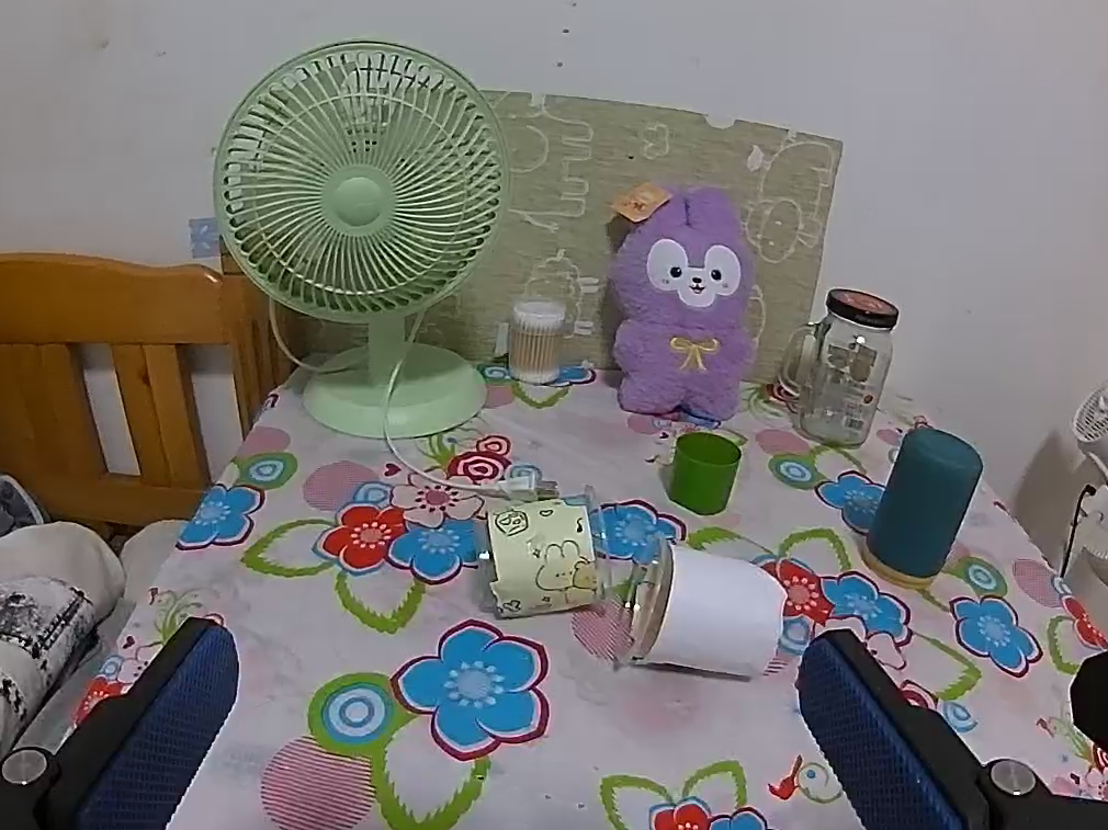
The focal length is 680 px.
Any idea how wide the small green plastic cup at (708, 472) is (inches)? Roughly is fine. 2
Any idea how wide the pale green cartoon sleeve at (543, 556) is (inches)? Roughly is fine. 2
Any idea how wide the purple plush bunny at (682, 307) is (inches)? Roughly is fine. 5
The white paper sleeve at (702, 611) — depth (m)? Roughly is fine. 0.33
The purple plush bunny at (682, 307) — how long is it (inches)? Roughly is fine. 9
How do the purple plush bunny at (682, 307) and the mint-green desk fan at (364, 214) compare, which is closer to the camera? mint-green desk fan
